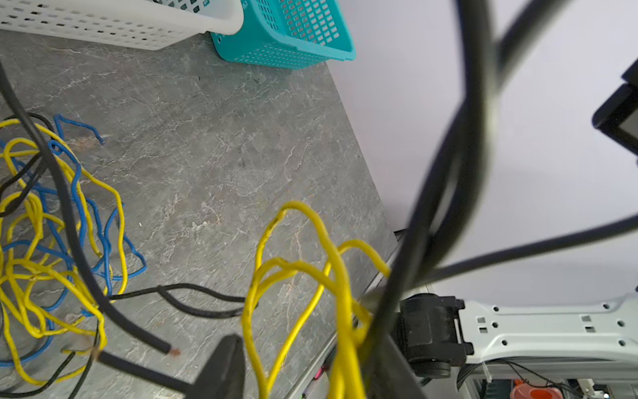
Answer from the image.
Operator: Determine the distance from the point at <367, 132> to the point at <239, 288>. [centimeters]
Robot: They're about 49.9 centimeters apart.
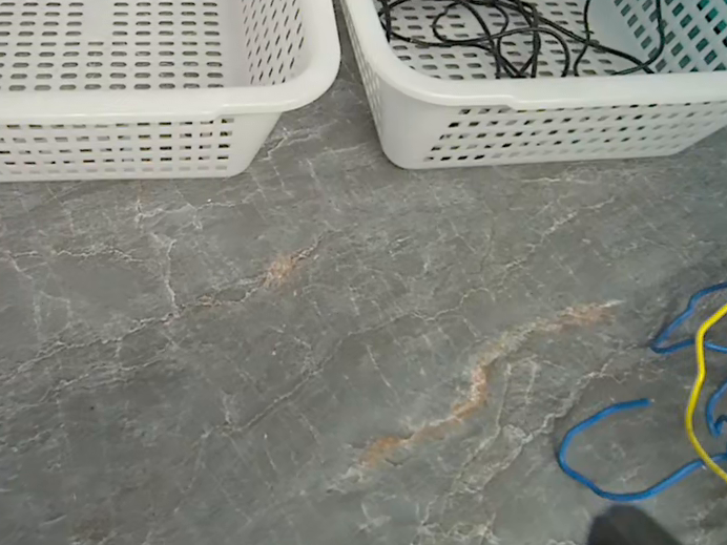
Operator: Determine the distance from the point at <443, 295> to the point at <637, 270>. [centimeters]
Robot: They're about 11.6 centimeters apart.
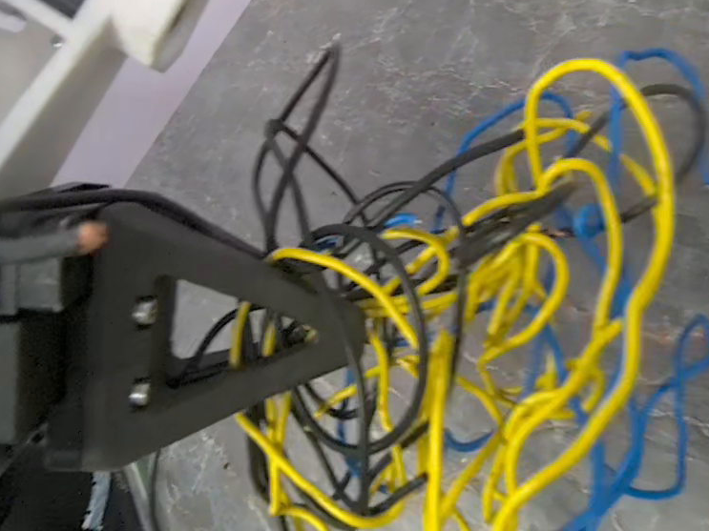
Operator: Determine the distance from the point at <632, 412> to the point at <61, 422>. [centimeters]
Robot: They're about 20.2 centimeters apart.
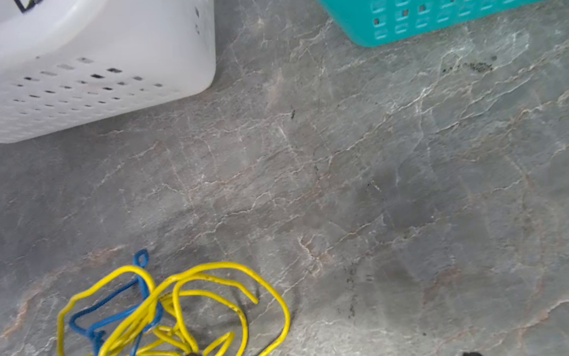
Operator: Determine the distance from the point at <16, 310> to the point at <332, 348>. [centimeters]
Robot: They're about 24.1 centimeters apart.
